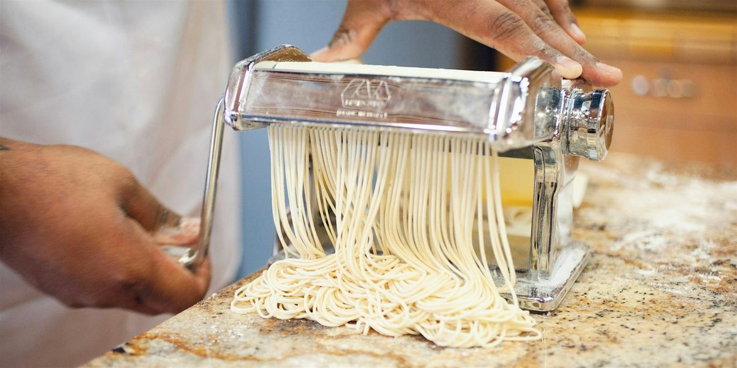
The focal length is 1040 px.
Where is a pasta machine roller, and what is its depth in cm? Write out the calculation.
Position in the image: (442, 107)
Edge pixels: (230, 83), (598, 159)
Span in the image = √((598 − 230)² + (159 − 83)²) = 376 px
Physical span ≈ 21.4 cm
Distance from the camera = focal length × physical span ÷ span in the image = 1040 × 21.4 ÷ 376 = 59.2 cm
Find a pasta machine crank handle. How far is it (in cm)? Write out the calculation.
Position in the image: (217, 142)
Edge pixels: (183, 265), (263, 51)
Span in the image = √((263 − 183)² + (265 − 51)²) = 228 px
Physical span ≈ 14.2 cm
Distance from the camera = focal length × physical span ÷ span in the image = 1040 × 14.2 ÷ 228 = 64.8 cm
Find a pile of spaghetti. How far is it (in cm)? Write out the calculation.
Position in the image: (387, 237)
Edge pixels: (272, 195), (534, 321)
Span in the image = √((534 − 272)² + (321 − 195)²) = 291 px
Physical span ≈ 17.1 cm
Distance from the camera = focal length × physical span ÷ span in the image = 1040 × 17.1 ÷ 291 = 61.1 cm
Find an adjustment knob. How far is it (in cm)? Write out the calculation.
Position in the image: (589, 124)
Edge pixels: (587, 157), (590, 92)
Span in the image = √((590 − 587)² + (157 − 92)²) = 65 px
Physical span ≈ 3.8 cm
Distance from the camera = focal length × physical span ÷ span in the image = 1040 × 3.8 ÷ 65 = 60.8 cm
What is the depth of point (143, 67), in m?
0.858
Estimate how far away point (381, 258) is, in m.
0.631
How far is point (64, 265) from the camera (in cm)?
65.3
